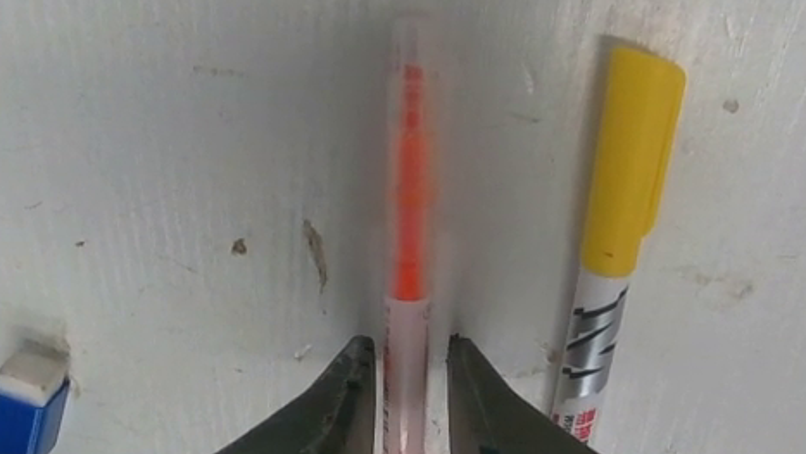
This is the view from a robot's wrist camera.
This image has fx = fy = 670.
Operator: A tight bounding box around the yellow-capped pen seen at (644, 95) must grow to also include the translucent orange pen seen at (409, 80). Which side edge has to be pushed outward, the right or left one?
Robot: Left
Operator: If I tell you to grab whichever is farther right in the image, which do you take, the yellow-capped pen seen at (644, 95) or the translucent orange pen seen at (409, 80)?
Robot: The yellow-capped pen
